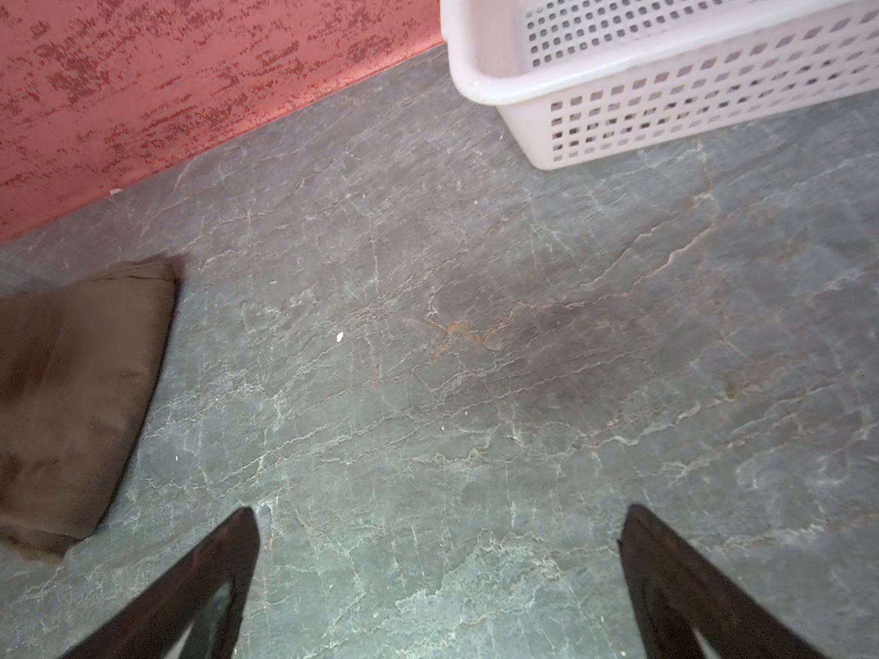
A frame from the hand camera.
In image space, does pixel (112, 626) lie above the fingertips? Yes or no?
No.
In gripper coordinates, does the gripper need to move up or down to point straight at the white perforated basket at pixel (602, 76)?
You'd move up.
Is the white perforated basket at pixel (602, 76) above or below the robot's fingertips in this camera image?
In the camera image, the white perforated basket at pixel (602, 76) is above the robot's fingertips.
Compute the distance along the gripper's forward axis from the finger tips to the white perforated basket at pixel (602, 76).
Close to 5.6 inches.
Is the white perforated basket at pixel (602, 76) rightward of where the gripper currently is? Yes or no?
yes
